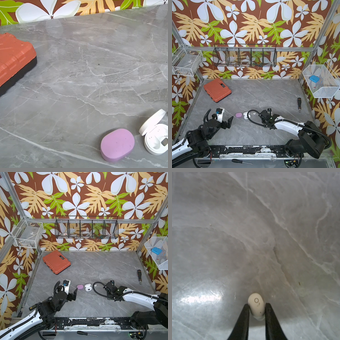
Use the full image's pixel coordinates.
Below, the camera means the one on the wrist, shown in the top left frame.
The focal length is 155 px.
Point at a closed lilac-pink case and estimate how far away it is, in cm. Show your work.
Pixel: (117, 145)
Opposite edges: (101, 154), (132, 135)
Span in pixels = √((132 − 101)² + (154 − 135)²) = 36 px
Physical span ≈ 6.1 cm
Depth = focal length × physical span ÷ span in pixels = 155 × 6.1 ÷ 36 = 26.3 cm
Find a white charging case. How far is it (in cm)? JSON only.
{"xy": [159, 138], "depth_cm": 27.0}
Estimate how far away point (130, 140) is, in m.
0.258
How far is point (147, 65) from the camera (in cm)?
41.4
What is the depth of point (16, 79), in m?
0.346
